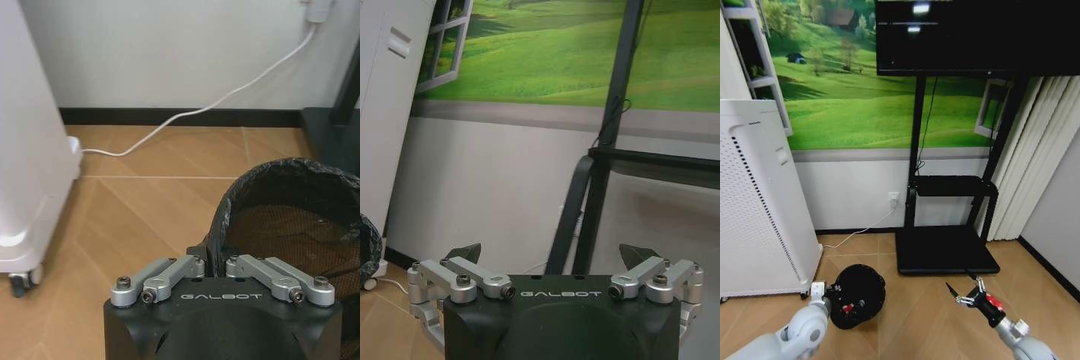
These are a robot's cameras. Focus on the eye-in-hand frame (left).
* **direct distance pixel (353, 157)–the black bag liner at (315, 188) (centimetres):** 49
* **pixel (353, 157) depth estimate (centimetres):** 67
* **Distance (pixel (145, 232), pixel (277, 45)) (centimetres):** 58
* **pixel (331, 103) camera range (centimetres):** 86
* **the black bag liner at (315, 188) camera depth (centimetres):** 28
* **sensor-to-pixel (76, 289) distance (centimetres):** 57
* **depth to pixel (5, 238) (centimetres):** 48
* **pixel (76, 289) to pixel (5, 238) straight line (centimetres):** 17
